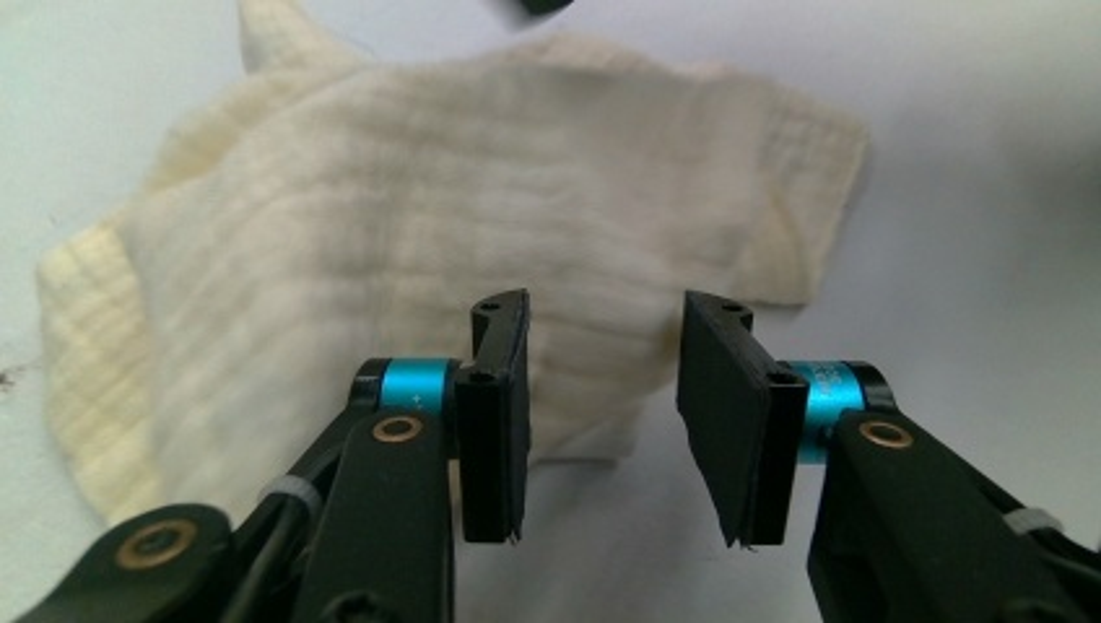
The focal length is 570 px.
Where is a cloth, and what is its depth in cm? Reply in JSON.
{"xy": [377, 190], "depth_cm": 15.7}
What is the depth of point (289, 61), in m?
0.175
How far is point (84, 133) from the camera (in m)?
0.201
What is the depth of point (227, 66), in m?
0.226
